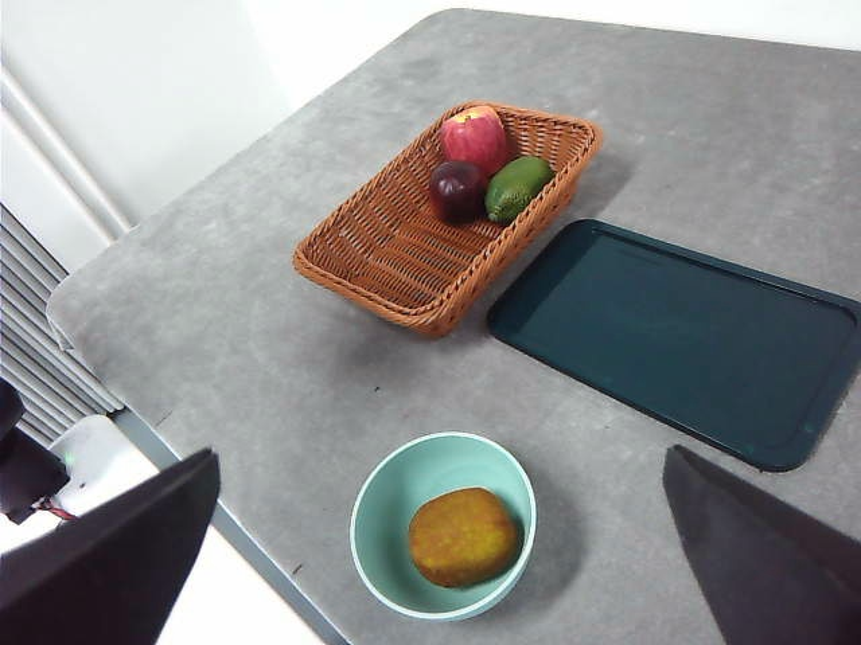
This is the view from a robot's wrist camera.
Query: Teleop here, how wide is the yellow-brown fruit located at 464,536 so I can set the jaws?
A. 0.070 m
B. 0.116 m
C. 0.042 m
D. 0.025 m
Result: A
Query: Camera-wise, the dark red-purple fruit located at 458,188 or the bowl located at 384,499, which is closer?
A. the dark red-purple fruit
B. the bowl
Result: B
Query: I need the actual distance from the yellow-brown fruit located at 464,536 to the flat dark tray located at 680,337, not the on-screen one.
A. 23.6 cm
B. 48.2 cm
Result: A
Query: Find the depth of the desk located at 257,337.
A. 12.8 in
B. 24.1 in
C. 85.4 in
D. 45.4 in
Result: B
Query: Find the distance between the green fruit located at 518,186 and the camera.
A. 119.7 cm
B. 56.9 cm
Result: B
